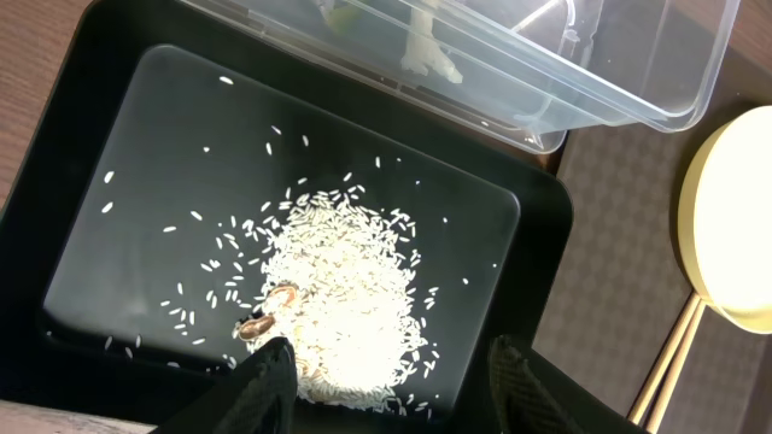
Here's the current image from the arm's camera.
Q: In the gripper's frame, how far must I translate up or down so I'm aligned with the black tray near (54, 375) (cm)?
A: 7.5 cm down
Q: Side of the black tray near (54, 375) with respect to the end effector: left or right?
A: left
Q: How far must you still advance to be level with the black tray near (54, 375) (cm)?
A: 6.0 cm
